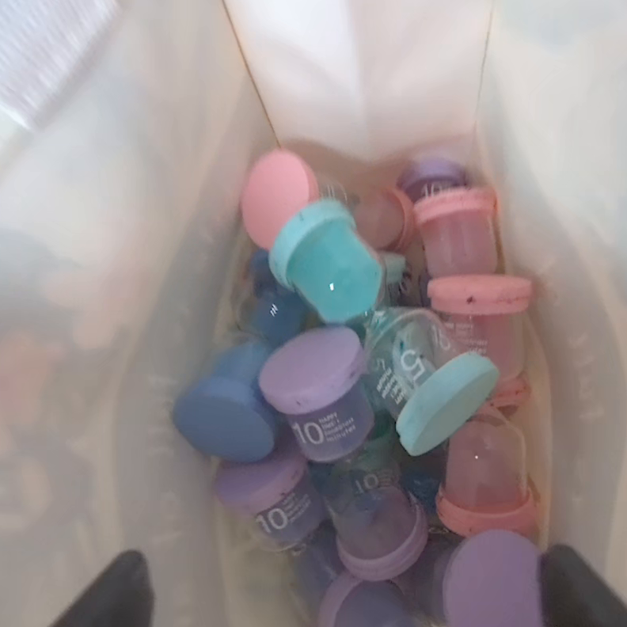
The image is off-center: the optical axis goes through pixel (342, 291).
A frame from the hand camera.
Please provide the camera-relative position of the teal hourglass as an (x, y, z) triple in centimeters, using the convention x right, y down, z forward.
(-0.7, -0.7, 22.1)
